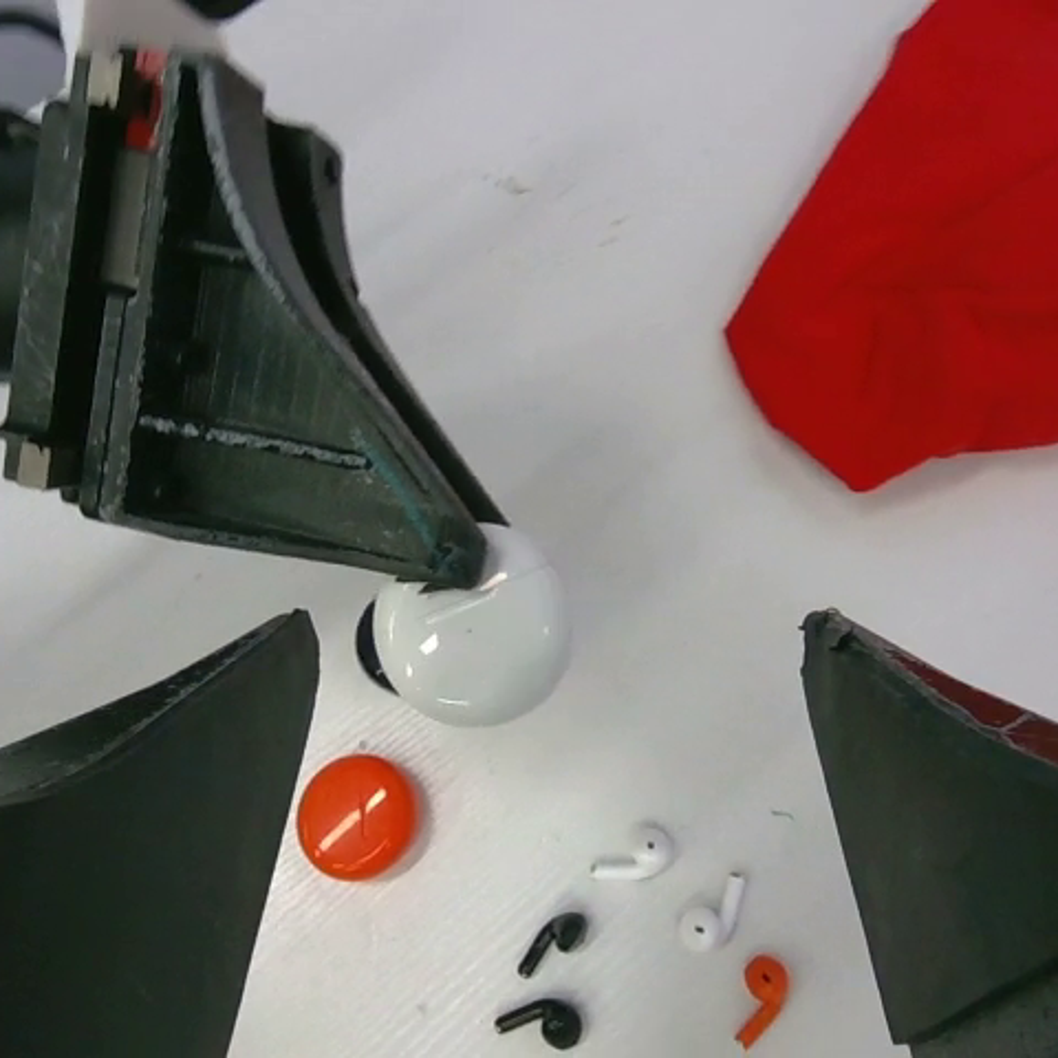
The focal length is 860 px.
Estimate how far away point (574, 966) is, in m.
0.330
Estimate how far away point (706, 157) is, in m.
0.473
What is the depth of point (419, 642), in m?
0.199
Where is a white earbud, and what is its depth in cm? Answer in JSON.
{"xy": [708, 926], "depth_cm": 32.5}
